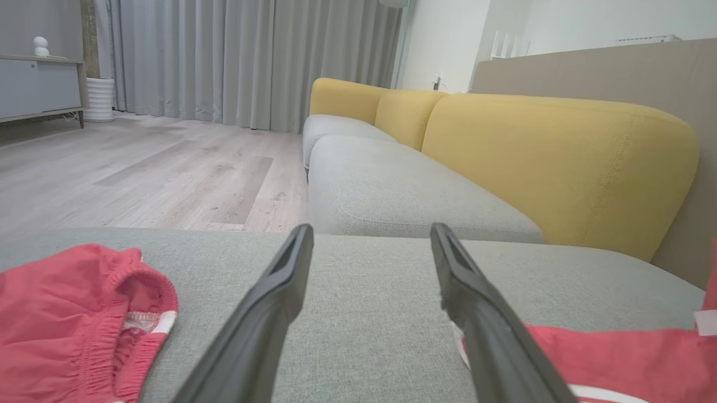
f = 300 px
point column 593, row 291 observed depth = 371 millimetres
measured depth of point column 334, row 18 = 3226 millimetres
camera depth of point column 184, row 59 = 3108 millimetres
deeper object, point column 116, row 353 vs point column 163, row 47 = Point column 163, row 47
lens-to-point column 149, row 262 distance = 313 millimetres
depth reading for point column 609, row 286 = 394 millimetres
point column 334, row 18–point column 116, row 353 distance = 3672 millimetres
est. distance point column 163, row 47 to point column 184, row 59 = 224 millimetres
